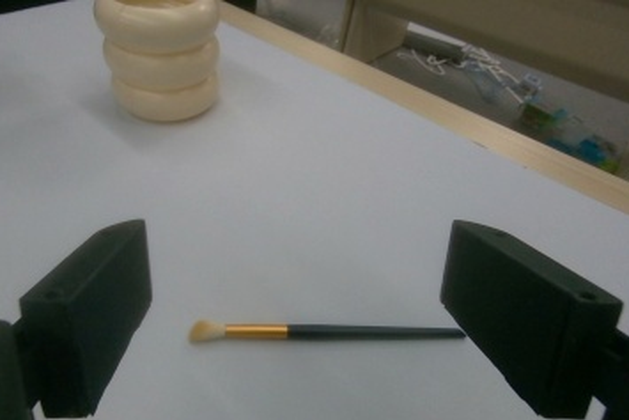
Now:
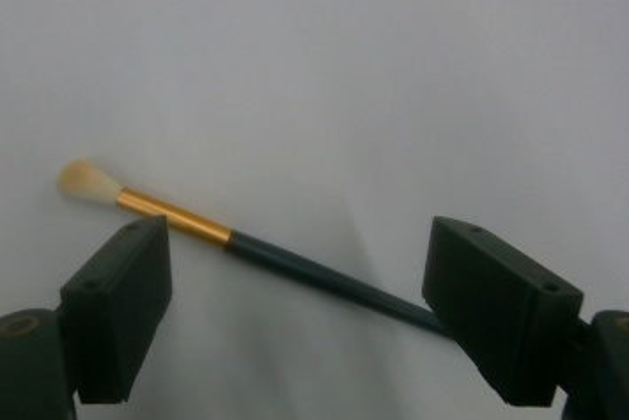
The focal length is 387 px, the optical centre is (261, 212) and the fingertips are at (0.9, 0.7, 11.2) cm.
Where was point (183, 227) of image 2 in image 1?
[261, 332]
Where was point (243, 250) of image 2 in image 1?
[297, 332]
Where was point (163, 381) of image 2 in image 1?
out of view
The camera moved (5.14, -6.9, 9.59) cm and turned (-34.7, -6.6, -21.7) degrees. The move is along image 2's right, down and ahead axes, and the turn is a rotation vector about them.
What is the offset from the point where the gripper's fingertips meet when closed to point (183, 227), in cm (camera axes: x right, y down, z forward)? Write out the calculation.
In image 1: (261, 332)
Lens distortion: small
Without the rotation = (261, 332) rotated by (34.7, 6.6, 21.7) degrees = (307, 96)
Disparity in y = 96 - 227 = -131 px
Pixels from centre = 96 - 212 = -116 px
Depth = (focal length * move down - pixels from centre * move ahead) / disparity = (387 * (-6.9) - (-116) * 9.59) / (-131) = (-2670.3 - (-1112.44)) / (-131) = -1557.86 / (-131) = 11.9 cm
Right of the camera = (x - centre x) * depth / focal length = (183 - 261) * 11.9 / 387 = -2.4 cm
Down from the camera = (y - centre y) * depth / focal length = (227 - 212) * 11.9 / 387 = 0.5 cm
From the fingertips = (right, down, depth) - fingertips = (-2.4, 0.5, 11.9) - (0.9, 0.7, 11.2) = (-3.3, -0.2, 0.7) cm
If I closed now, would that point be between the fingertips? maybe
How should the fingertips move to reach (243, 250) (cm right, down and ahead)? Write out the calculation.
In image 1: (297, 332)
Lens distortion: small
Without the rotation = (297, 332) rotated by (34.7, 6.6, 21.7) degrees = (340, 110)
Disparity in y = 110 - 250 = -140 px
Pixels from centre = 110 - 212 = -102 px
Depth = (focal length * move down - pixels from centre * move ahead) / disparity = (387 * (-6.9) - (-102) * 9.59) / (-140) = (-2670.3 - (-978.18)) / (-140) = -1692.12 / (-140) = 12.1 cm
Right of the camera = (x - centre x) * depth / focal length = (243 - 261) * 12.1 / 387 = -0.6 cm
Down from the camera = (y - centre y) * depth / focal length = (250 - 212) * 12.1 / 387 = 1.2 cm
From the fingertips = (right, down, depth) - fingertips = (-0.6, 1.2, 12.1) - (0.9, 0.7, 11.2) = (-1.5, 0.5, 0.9) cm
If I closed now, would that point be between the fingertips? maybe
